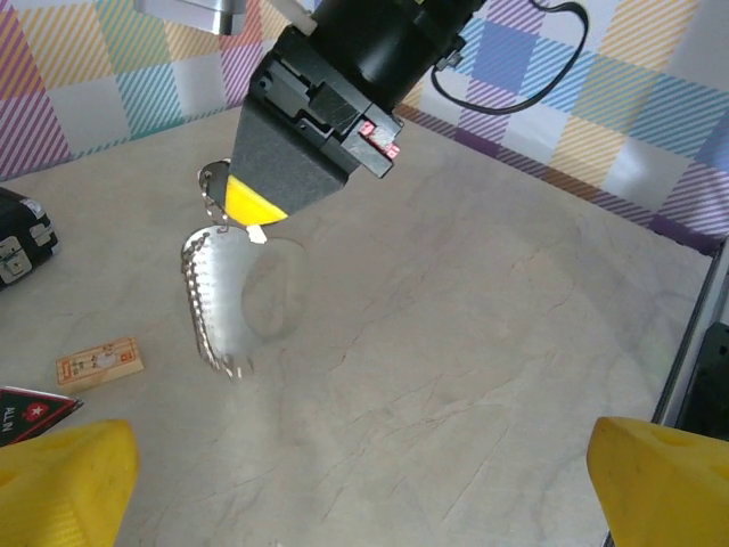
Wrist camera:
(1) What's the z-distance of pixel (186, 514) from the camera (centimeters)?
Solution: roughly 29.7 centimetres
(2) Find which of pixel (516, 523) and pixel (116, 62) lies farther from the camera.
Solution: pixel (116, 62)
(3) Quick one: depth of pixel (461, 86) (centimeters)?
Solution: roughly 77.1 centimetres
(4) Need the closer of pixel (423, 370) and pixel (623, 23) to the camera.
Solution: pixel (423, 370)
(5) Distance, pixel (461, 86) to pixel (623, 23) (centimeters)?
Solution: roughly 25.4 centimetres
(6) Distance of pixel (386, 250) from the lens (centimeters)?
Solution: roughly 51.7 centimetres
(7) What's the 3D distance pixel (186, 514) to pixel (386, 250) (centimeters)?
Solution: roughly 32.5 centimetres
